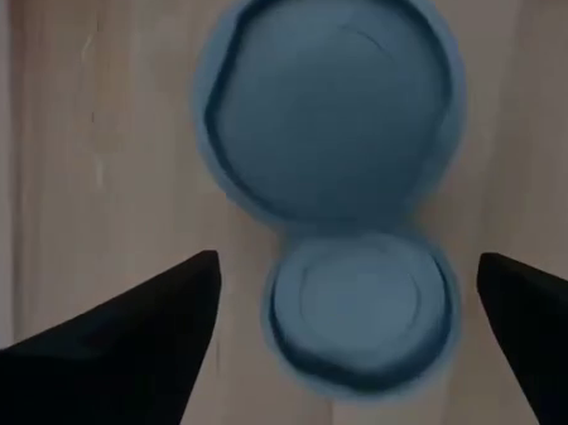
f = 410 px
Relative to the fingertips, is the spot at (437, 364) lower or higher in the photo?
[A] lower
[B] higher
[A] lower
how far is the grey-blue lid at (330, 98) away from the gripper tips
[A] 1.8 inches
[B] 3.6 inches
[A] 1.8 inches
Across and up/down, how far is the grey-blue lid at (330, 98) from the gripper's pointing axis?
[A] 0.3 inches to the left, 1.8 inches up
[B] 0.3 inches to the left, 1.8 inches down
[A] 0.3 inches to the left, 1.8 inches up
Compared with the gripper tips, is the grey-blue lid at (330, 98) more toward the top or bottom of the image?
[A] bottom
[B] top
[B] top
